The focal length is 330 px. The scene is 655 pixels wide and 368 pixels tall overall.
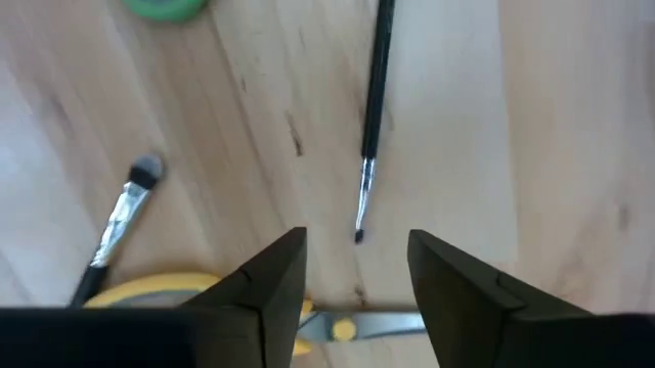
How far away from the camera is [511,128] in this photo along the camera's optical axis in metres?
0.129

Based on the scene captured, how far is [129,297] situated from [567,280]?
19.8 cm

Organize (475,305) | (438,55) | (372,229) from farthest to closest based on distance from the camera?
(372,229), (438,55), (475,305)

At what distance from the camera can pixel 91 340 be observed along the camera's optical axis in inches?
1.37

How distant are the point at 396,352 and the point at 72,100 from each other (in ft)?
0.583

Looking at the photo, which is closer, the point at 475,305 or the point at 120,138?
the point at 475,305

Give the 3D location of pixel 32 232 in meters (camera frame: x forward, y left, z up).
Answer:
(0.142, 0.128, -0.020)

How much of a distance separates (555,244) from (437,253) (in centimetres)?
9.5

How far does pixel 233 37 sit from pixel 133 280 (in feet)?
0.374

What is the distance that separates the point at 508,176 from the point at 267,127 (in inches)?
3.88

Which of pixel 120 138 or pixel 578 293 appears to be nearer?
pixel 120 138

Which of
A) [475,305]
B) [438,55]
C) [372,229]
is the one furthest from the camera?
[372,229]

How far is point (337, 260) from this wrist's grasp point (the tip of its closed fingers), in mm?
40

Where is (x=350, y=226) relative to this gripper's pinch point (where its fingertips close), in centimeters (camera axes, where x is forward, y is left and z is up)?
(3.2, 0.1, 0.2)

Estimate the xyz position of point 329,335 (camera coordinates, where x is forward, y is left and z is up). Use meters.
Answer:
(0.153, -0.001, -0.069)

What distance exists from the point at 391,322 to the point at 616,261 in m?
0.104

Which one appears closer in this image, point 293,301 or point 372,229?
point 293,301

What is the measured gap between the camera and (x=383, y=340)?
0.160m

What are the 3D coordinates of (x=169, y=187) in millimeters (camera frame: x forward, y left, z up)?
(136, 65, 0)

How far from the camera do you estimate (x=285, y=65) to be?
0.121 m

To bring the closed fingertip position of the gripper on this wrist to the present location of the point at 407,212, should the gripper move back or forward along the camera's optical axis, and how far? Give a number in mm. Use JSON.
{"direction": "forward", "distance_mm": 30}

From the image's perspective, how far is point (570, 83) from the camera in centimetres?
12.3

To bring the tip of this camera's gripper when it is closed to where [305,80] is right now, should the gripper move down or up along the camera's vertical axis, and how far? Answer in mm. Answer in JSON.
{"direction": "up", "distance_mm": 58}

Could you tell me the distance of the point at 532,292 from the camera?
64 millimetres

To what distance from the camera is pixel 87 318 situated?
1.36 inches

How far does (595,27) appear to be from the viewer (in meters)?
0.117

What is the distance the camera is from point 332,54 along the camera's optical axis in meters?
0.120
